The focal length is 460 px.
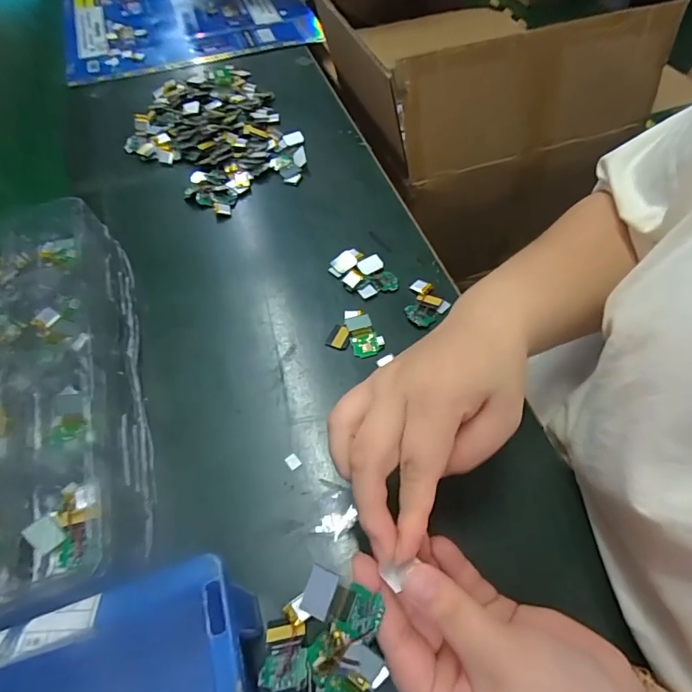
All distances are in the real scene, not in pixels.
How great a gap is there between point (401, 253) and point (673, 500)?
29.7cm

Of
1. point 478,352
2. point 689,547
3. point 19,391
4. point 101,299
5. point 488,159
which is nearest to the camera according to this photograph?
point 689,547

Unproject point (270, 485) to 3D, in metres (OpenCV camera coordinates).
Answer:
(-0.051, 0.095, 0.317)

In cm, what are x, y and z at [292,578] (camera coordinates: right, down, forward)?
(-3.3, 14.5, 28.9)

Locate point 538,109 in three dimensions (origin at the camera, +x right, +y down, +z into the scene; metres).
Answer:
(0.243, -0.297, 0.562)

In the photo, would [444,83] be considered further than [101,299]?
Yes

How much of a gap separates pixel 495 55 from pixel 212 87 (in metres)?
0.347

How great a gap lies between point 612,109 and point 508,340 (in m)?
0.516

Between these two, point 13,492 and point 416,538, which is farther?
point 13,492

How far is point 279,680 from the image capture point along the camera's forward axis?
241 millimetres

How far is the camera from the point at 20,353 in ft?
1.042

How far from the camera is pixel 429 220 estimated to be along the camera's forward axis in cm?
58.6

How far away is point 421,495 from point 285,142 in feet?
1.512

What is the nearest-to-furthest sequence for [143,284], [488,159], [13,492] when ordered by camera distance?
[13,492] → [143,284] → [488,159]

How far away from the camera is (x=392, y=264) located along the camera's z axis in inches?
16.78

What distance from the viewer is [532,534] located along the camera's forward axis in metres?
0.302

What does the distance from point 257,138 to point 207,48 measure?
280 millimetres

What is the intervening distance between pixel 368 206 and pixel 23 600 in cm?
40.9

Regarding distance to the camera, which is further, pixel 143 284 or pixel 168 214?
pixel 168 214

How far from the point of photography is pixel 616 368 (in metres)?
0.254

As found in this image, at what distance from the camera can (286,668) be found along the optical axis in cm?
24.5

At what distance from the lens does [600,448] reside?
10.14 inches

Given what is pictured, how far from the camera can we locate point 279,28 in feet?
2.326
